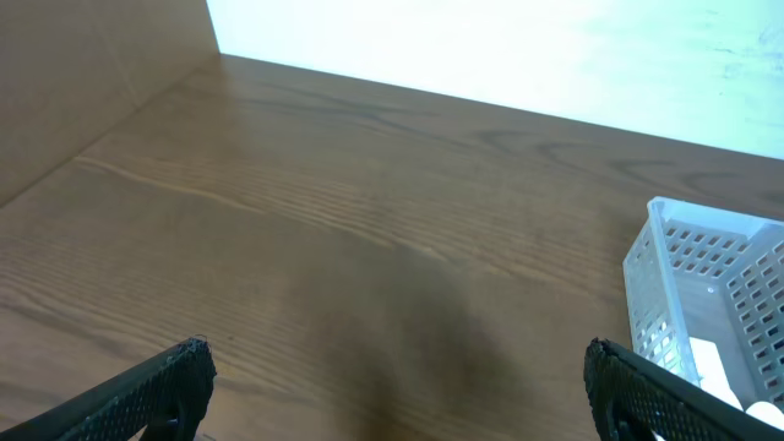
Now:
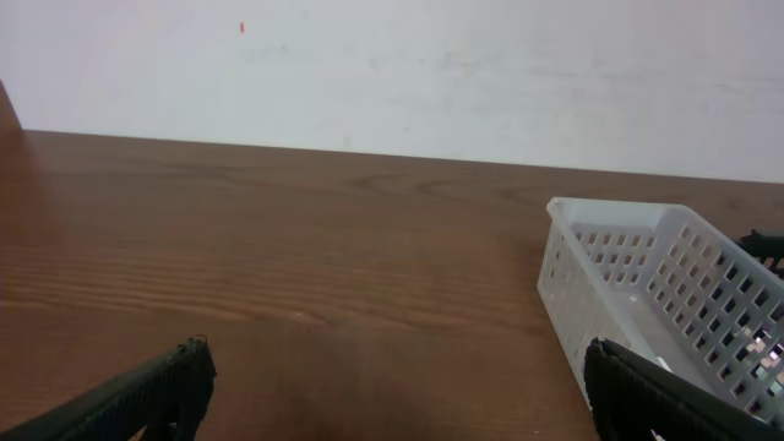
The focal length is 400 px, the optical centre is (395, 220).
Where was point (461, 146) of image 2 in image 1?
[587, 109]
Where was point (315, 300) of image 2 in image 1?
[441, 241]
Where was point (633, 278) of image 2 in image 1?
[717, 273]
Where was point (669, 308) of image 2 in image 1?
[740, 306]
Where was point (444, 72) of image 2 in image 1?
[586, 38]
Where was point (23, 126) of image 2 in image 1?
[221, 50]
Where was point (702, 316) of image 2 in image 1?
[765, 321]
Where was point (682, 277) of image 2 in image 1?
[761, 285]
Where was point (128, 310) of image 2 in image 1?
[314, 225]
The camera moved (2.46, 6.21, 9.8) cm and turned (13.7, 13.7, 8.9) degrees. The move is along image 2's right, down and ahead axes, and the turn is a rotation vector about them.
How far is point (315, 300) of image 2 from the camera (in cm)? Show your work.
In image 1: (441, 241)
Lens distortion: small
With the camera's turn undone = (441, 241) rotated by (-13.7, -13.7, -8.9) degrees = (355, 340)
Disparity in x = 355 − 315 = 40 px
Pixels from centre = 355 − 395 = -40 px
Depth = (focal length × move right − pixels from centre × move ahead) ÷ disparity = (400 × 2.46 − (-40) × 9.8) ÷ 40 = (984 − (-392)) ÷ 40 = 1376 ÷ 40 = 34.4 cm
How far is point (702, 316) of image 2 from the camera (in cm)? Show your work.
In image 1: (765, 321)
Lens distortion: small
With the camera's turn undone = (765, 321) rotated by (-13.7, -13.7, -8.9) degrees = (651, 355)
Disparity in x = 651 − 702 = -51 px
Pixels from centre = 651 − 395 = 256 px
Depth = (focal length × move right − pixels from centre × move ahead) ÷ disparity = (400 × 2.46 − 256 × 9.8) ÷ (-51) = (984 − 2508.8) ÷ (-51) = -1524.8 ÷ (-51) = 29.9 cm
